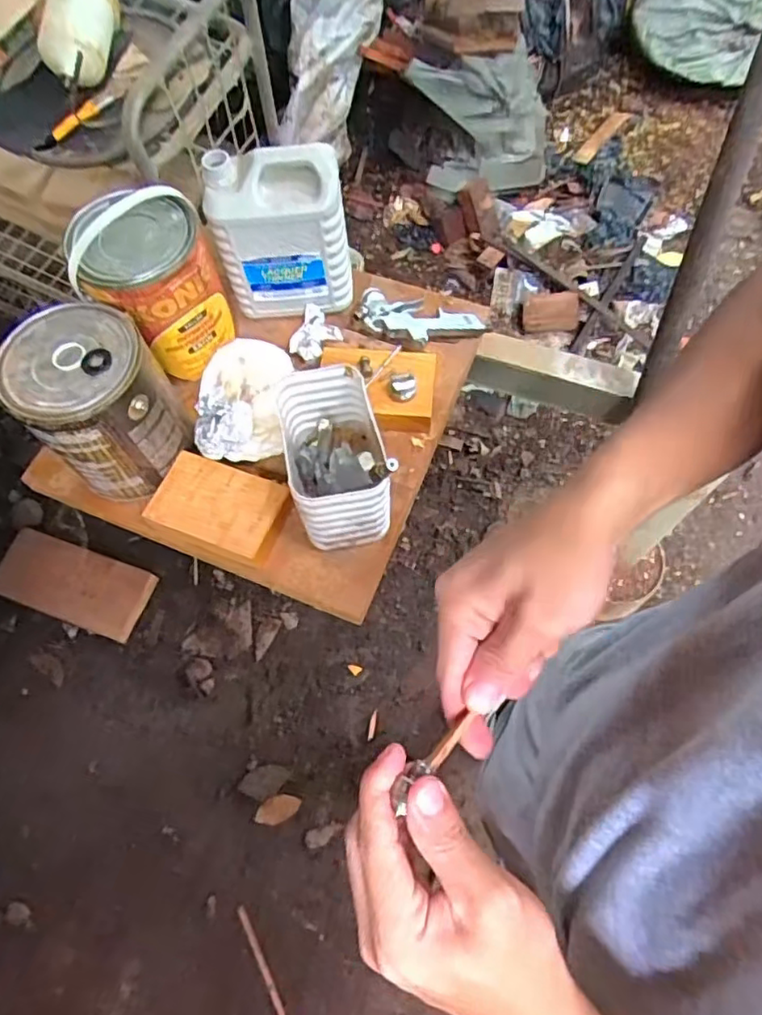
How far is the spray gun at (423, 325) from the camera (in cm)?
87.9
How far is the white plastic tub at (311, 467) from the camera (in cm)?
72.6
